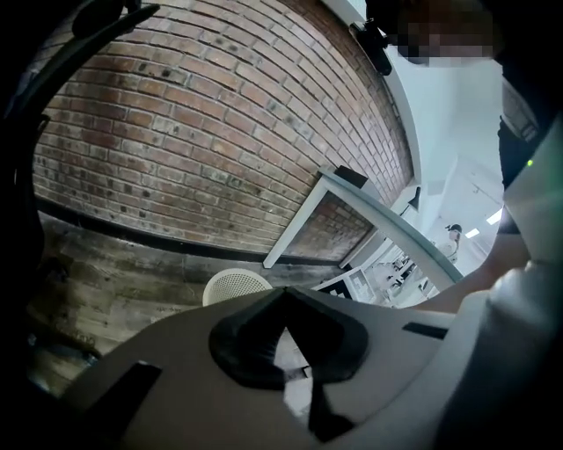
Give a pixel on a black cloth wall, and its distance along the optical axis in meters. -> Not found.
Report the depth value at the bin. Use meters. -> 0.495
